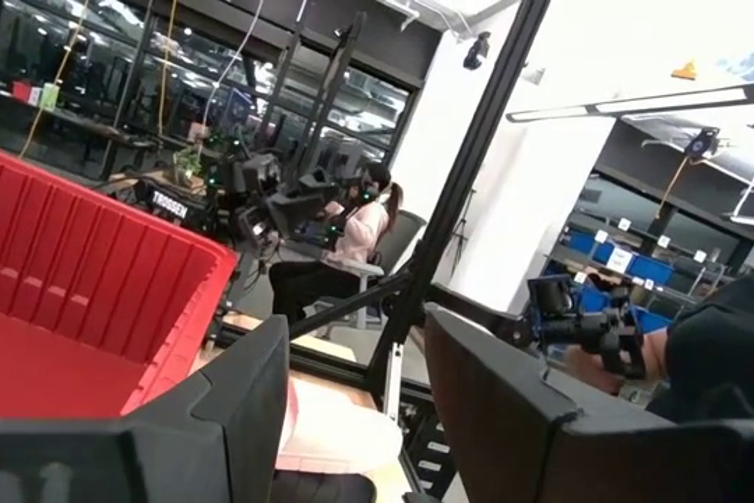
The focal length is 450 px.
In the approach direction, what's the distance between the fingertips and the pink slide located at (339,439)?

Approximately 27.2 centimeters.

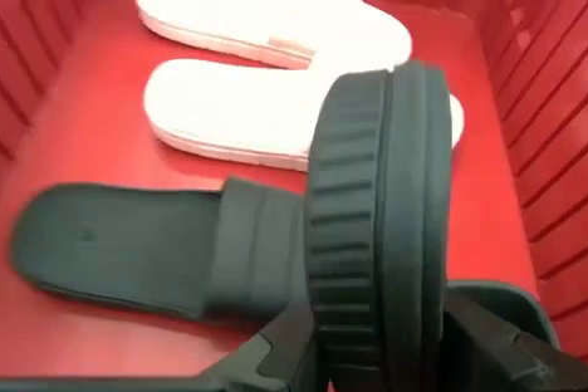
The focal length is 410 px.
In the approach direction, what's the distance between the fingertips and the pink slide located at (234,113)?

Approximately 22.8 centimeters.

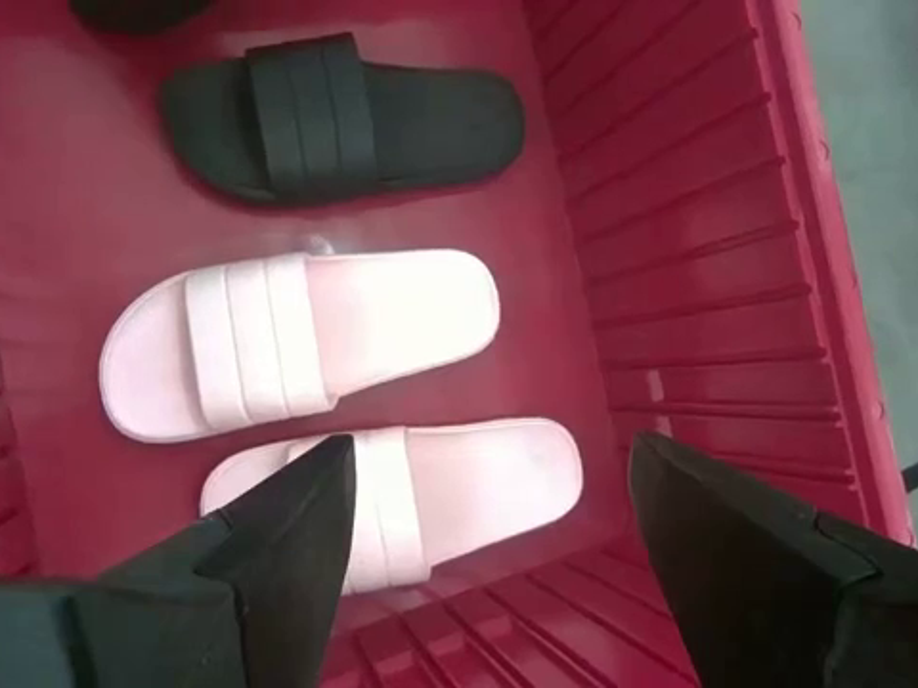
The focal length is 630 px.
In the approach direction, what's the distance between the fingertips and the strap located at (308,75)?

Approximately 32.3 centimeters.

